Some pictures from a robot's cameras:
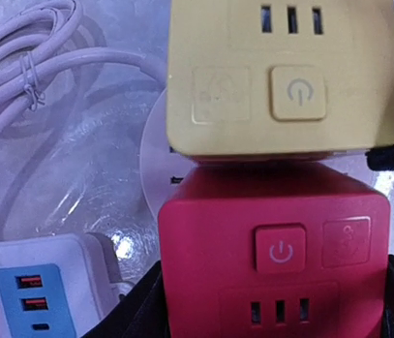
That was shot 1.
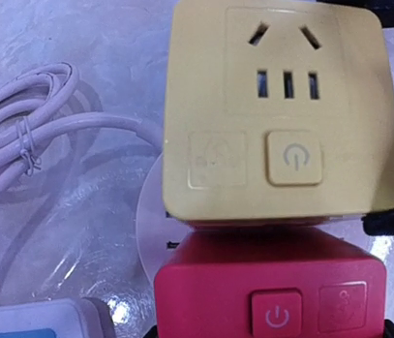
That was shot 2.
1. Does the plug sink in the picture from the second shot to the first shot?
No.
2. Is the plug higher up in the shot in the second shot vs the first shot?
No.
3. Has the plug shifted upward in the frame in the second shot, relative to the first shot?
No.
